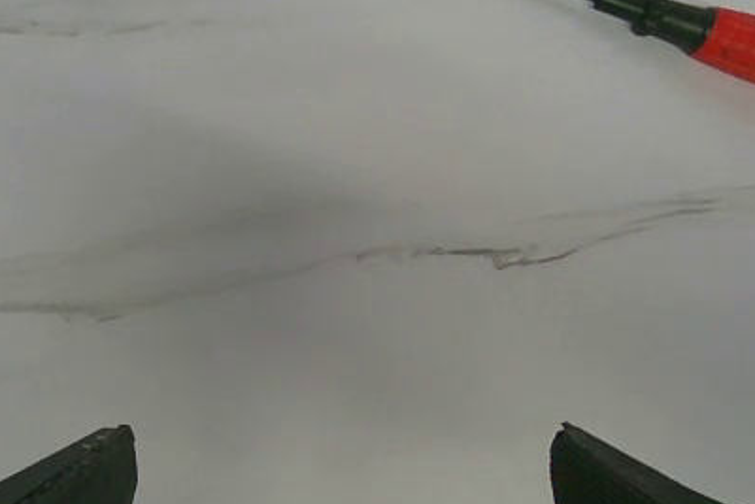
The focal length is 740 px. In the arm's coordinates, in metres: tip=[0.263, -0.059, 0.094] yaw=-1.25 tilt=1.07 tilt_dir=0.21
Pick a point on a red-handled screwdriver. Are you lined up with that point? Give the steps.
Red-handled screwdriver: pixel (737, 48)
Going straight down, the gripper lands at: (265, 454)
Error right in the picture ≈ 0.170 m
Error up in the picture ≈ 0.151 m
Picture right, in the arm's axes = (cos(yaw), sin(yaw)) = (cos(-1.25), sin(-1.25)) = (0.315, -0.949)
Picture up, in the arm's axes = (-sin(yaw), cos(yaw)) = (0.949, 0.315)
Move = error right × picture right + error up × picture up = 0.170 × (0.315, -0.949) + 0.151 × (0.949, 0.315) = (0.197, -0.114) m
Goal = tip + move = (0.263, -0.059) + (0.197, -0.114) = (0.460, -0.173) m
Distance to move = √(0.197² + (-0.114)²) = 0.228 m
Lined up (within 0.02 m)? 0.228 ≥ 0.02, so no
